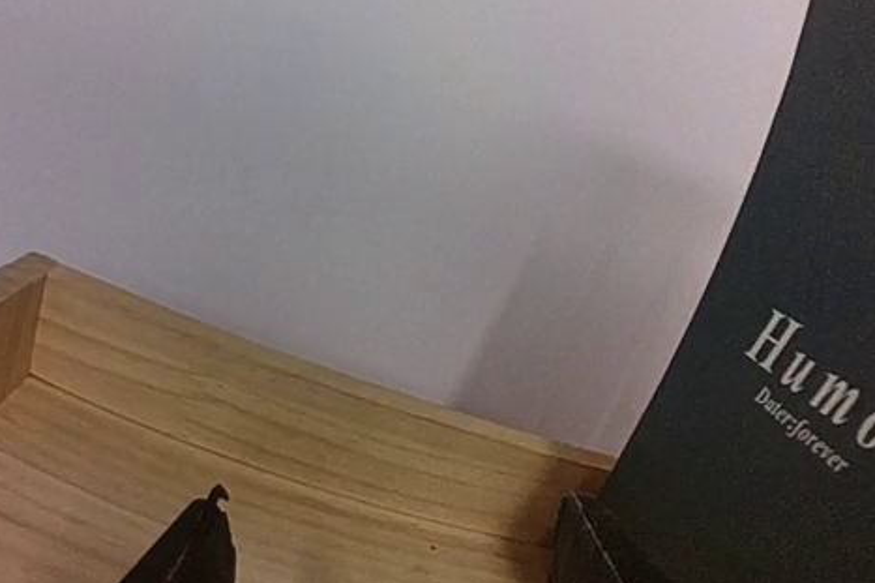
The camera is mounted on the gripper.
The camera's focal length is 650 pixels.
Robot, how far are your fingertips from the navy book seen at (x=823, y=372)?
Approximately 13.3 centimeters.
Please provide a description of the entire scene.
A light-coloured wooden tray or box with raised sides occupies the lower part of the view, set against a plain, pale wall. On the right stands a dark, book-like object bearing white lettering, which casts a shadow on the wall. The dark tips of a gripper are visible along the bottom edge.
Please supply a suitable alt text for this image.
Dark, book-like object with white lettering at the side of a wooden tray, seen from a gripper camera.
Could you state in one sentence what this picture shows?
The picture shows a gripper's dark fingertips over a wooden tray or box, with a dark, book-like object with white lettering on the right and a pale wall behind.
